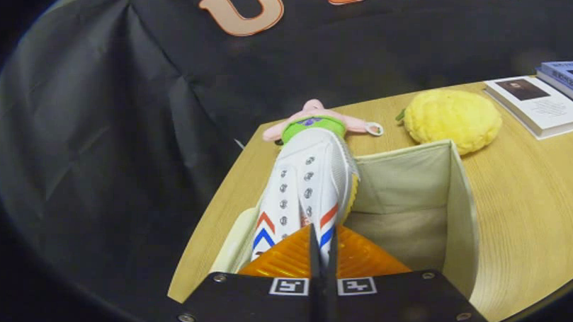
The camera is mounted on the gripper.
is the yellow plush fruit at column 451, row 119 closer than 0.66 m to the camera Yes
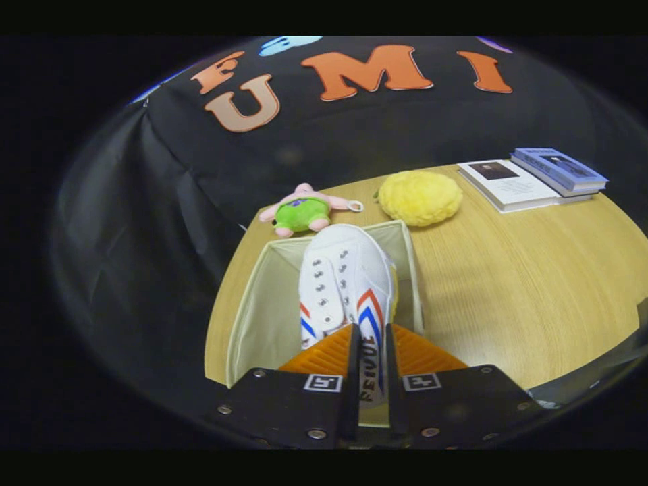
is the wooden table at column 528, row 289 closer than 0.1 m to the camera No
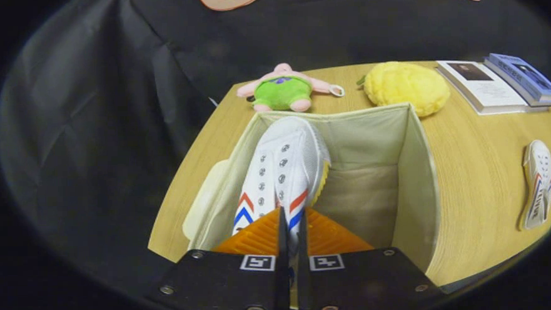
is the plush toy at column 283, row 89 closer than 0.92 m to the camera Yes
